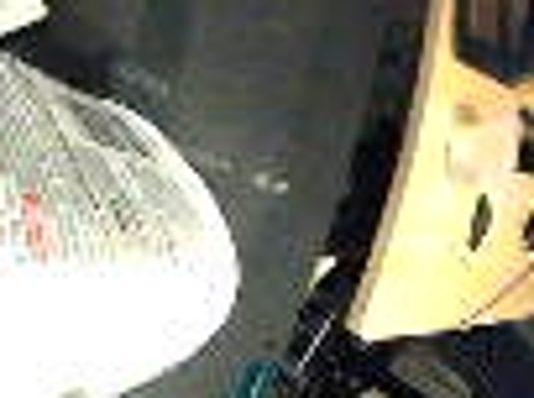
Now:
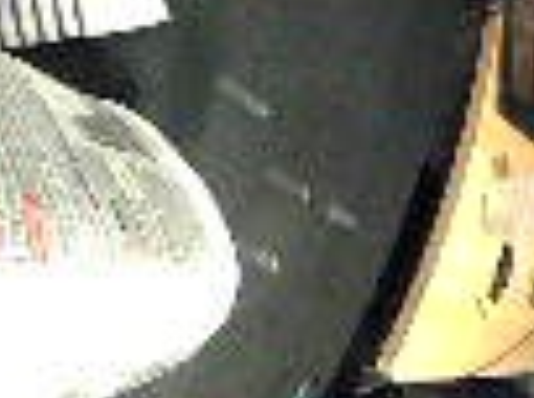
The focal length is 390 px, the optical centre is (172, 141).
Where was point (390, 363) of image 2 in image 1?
[357, 320]
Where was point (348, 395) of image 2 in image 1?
[348, 349]
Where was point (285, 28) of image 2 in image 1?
[185, 3]
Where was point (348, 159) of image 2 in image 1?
[273, 124]
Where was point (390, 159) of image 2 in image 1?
[324, 119]
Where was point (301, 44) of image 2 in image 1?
[205, 16]
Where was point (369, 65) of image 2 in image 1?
[287, 27]
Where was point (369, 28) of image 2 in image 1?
out of view
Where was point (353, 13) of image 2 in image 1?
out of view
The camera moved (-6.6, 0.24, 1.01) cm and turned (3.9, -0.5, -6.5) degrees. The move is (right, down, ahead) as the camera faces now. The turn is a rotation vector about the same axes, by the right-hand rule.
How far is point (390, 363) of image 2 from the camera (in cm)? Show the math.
In image 1: (357, 320)
Lens distortion: too large to triangulate
Estimated depth ~ 44.8 cm
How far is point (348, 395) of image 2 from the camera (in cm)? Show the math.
In image 1: (348, 349)
Lens distortion: too large to triangulate
Estimated depth ~ 134.3 cm
